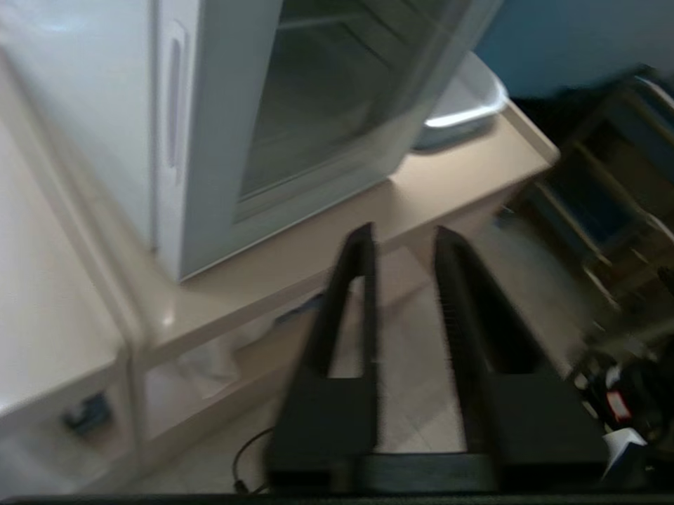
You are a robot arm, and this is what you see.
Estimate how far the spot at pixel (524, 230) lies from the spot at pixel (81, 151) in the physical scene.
193.6 cm.
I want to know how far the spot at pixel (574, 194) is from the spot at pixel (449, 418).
104.0 cm.
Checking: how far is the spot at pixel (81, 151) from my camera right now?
57.7 cm.
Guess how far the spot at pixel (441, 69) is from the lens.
55.5 cm.
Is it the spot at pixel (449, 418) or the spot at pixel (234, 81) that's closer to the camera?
The spot at pixel (234, 81).
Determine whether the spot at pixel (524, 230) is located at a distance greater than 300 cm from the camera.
No.
